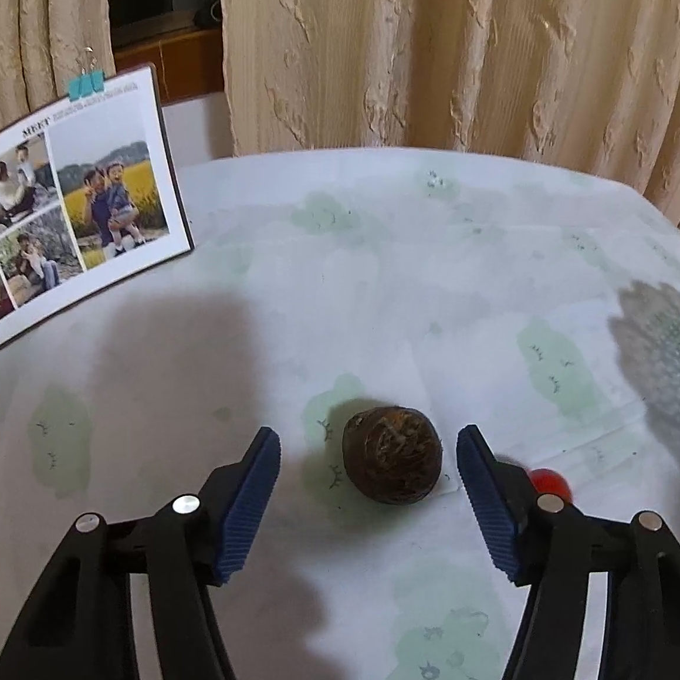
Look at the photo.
Does the dark brown round fruit at (x=391, y=455) fit in 93 millimeters of space side to side? Yes or no?

Yes.

which is deeper the small red fruit at (x=550, y=482) or the table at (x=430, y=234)

table

distance from camera to the dark brown round fruit at (x=391, y=455)? Give it in mm. Number only.

126

